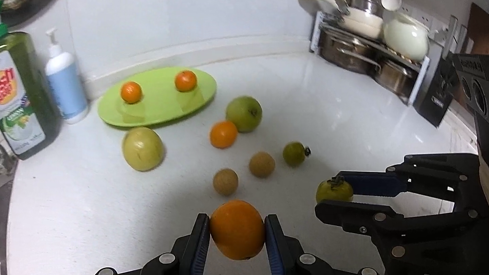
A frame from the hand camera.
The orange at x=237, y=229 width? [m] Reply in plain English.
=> For the orange at x=237, y=229, the width is 0.030 meters.
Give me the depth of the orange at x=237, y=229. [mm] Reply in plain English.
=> The z-distance from the camera to the orange at x=237, y=229 is 107 millimeters.
